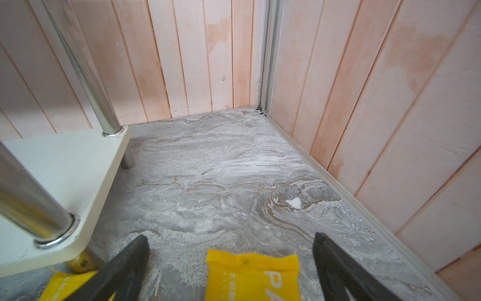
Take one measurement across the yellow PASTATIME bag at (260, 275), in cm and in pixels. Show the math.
Physical size ~ 8.7 cm
Endpoints: (208, 275), (297, 275)
Size in pixels = 297 - 208 = 89 px
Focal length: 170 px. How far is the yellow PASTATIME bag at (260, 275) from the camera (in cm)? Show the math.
Depth = focal length * physical size / size in pixels = 170 * 8.7 / 89 = 16.6 cm
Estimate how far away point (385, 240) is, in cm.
19.9
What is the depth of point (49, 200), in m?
0.13
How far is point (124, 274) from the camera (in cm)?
7.0
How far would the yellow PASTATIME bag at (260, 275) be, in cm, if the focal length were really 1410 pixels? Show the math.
Depth = focal length * physical size / size in pixels = 1410 * 8.7 / 89 = 137.8 cm
